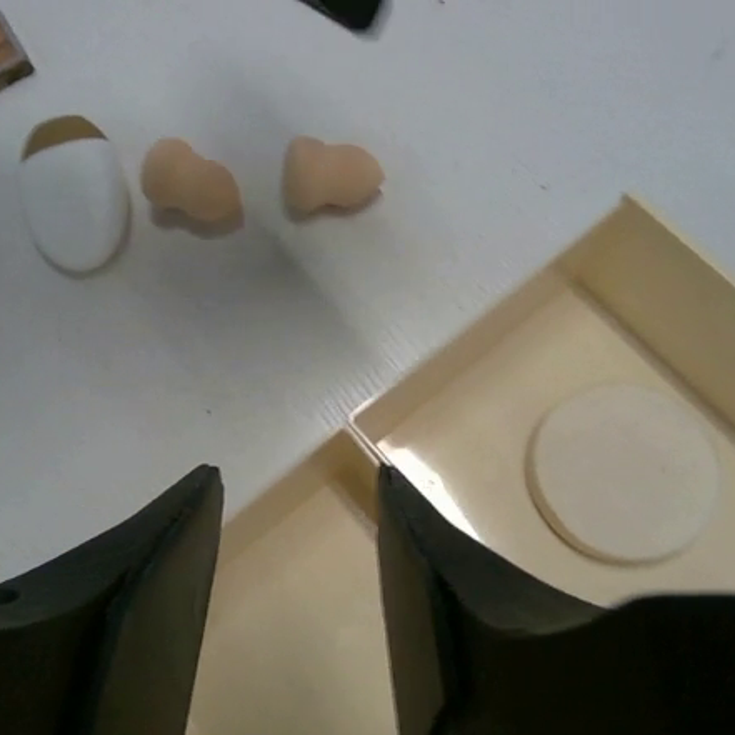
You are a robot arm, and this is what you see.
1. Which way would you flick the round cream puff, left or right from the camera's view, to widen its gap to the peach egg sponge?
Right.
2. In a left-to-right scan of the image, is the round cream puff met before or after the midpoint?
After.
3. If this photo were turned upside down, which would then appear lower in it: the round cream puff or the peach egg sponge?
The peach egg sponge.
